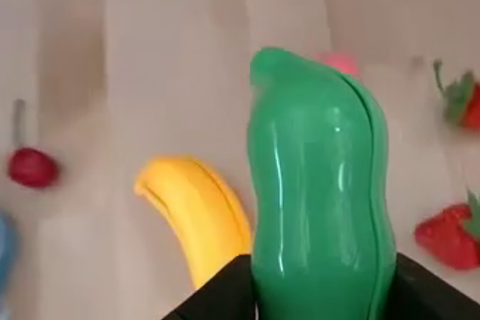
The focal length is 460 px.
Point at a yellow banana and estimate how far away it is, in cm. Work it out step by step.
Location: (199, 215)
Edge pixels: (171, 226), (232, 188)
Size in the image = √((232 − 171)² + (226 − 188)²) = 72 px
True size ≈ 3.6 cm
Depth = focal length × true size ÷ size in the image = 460 × 3.6 ÷ 72 = 23.0 cm
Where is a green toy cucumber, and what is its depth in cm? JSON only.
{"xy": [318, 224], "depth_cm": 8.2}
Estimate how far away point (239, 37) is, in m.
0.278
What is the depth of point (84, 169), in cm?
27.4
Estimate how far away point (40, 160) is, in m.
0.264
